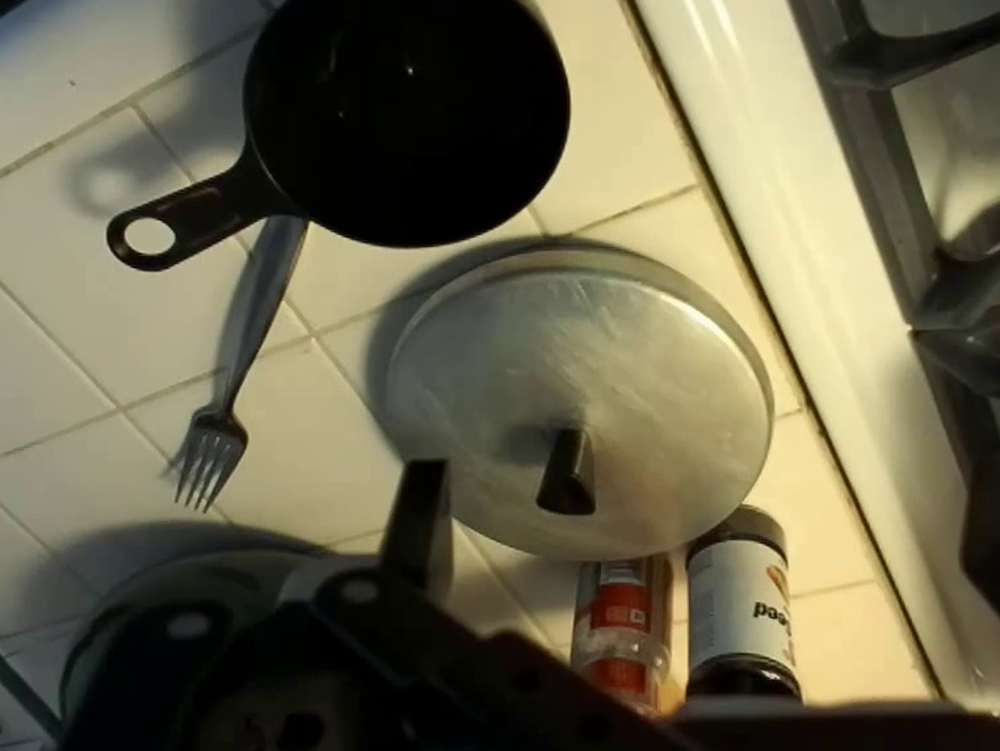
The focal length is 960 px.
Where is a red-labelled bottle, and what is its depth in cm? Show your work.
Pixel: (622, 629)
Edge pixels: (573, 626), (671, 634)
Apparent size = sqrt((671 - 573)**2 + (634 - 626)**2) = 98 px
Actual size ~ 4.3 cm
Depth = focal length * actual size / apparent size = 960 * 4.3 / 98 = 42.1 cm
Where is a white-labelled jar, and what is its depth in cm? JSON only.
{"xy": [740, 608], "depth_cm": 39.2}
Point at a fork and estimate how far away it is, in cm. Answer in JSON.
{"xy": [240, 380], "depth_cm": 40.9}
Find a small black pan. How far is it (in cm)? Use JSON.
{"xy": [408, 105], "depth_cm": 32.5}
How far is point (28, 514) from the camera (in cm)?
50.4
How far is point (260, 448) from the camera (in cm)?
45.1
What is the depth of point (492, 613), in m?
0.505
